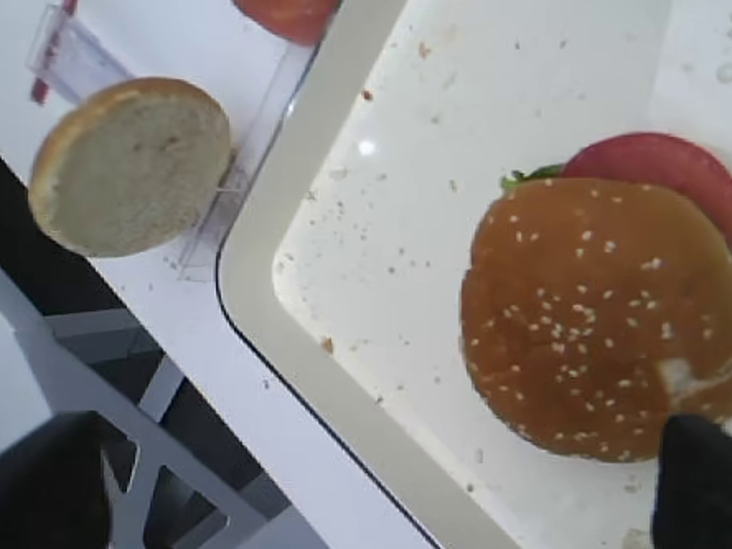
Relative to where the gripper currently aims, the tomato slice lies 3.2 inches right and 0.5 inches up.
From where the picture was taken, the tomato slice is about 9.1 inches away.
